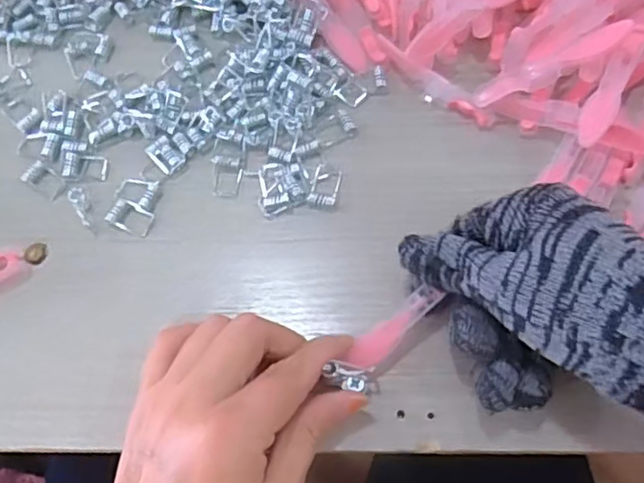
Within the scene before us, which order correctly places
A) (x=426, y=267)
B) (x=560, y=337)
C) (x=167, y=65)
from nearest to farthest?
(x=560, y=337) < (x=426, y=267) < (x=167, y=65)

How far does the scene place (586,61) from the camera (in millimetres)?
307

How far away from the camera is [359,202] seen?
0.32 m

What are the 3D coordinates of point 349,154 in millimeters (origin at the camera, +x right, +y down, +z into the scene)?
(15, -46, 328)

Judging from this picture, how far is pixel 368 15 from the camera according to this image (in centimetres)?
35.1

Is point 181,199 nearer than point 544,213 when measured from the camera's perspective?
No

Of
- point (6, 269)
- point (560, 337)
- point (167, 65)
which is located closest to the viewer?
point (560, 337)

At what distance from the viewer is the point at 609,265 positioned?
0.22 m

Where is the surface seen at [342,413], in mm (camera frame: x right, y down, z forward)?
(9, 72, 259)

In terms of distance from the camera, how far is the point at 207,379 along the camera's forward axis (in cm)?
24.3

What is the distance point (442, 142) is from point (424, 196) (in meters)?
0.03

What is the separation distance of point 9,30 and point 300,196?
205 millimetres

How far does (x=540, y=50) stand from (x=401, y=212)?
11.2 cm

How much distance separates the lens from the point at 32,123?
342 millimetres

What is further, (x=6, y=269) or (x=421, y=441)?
(x=6, y=269)

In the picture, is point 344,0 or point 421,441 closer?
point 421,441

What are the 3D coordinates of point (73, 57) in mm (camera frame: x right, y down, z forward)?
(-143, -106, 357)

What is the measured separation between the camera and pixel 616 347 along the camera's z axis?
20.9cm

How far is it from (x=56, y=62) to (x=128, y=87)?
0.05 m

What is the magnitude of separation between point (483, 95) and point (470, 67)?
3.4cm

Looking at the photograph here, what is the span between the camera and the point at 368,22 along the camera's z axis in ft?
1.15

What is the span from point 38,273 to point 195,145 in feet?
0.34

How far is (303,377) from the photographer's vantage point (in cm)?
25.1
